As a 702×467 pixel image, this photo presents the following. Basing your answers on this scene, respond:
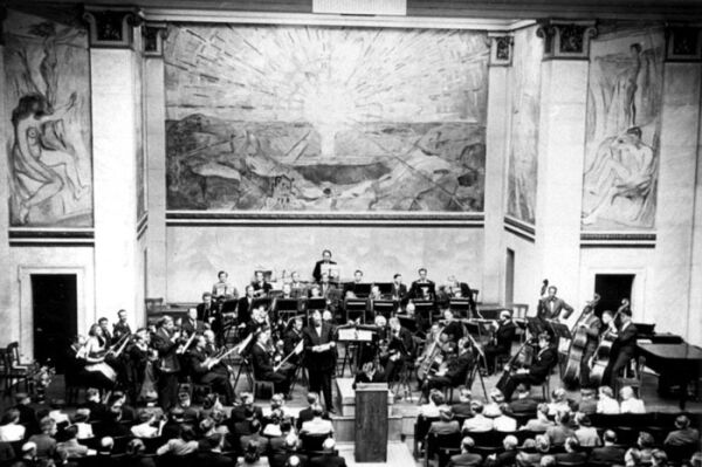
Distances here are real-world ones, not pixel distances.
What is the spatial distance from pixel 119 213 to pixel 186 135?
5.49 metres

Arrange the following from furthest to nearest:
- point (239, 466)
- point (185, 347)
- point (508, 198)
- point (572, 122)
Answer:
point (508, 198) → point (572, 122) → point (185, 347) → point (239, 466)

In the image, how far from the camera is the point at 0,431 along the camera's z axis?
1512 centimetres

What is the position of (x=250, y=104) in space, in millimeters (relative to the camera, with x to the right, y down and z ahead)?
(-3003, -3864, 27875)

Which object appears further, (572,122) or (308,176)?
(308,176)

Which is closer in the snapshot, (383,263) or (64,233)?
(64,233)

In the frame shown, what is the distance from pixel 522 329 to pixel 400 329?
16.8 ft

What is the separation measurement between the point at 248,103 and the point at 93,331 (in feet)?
35.4

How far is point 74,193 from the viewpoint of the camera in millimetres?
22641

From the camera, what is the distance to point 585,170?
24.2 metres

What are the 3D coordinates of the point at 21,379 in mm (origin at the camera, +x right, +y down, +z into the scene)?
(-7543, 3350, 21266)

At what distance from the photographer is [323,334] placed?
1980 cm

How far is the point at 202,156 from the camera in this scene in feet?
91.4

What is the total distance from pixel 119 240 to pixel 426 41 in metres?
11.2

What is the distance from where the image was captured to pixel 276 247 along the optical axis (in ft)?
93.1

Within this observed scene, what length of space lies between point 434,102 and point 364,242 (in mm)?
4807

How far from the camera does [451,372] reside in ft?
63.7

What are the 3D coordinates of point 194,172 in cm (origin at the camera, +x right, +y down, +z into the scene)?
(-469, -183, 2789)

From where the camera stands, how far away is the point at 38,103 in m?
22.1

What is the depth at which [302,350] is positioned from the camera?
19.9 metres

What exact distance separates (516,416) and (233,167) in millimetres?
13807

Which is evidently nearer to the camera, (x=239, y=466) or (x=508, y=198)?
(x=239, y=466)

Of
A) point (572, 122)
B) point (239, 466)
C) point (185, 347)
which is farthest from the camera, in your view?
point (572, 122)
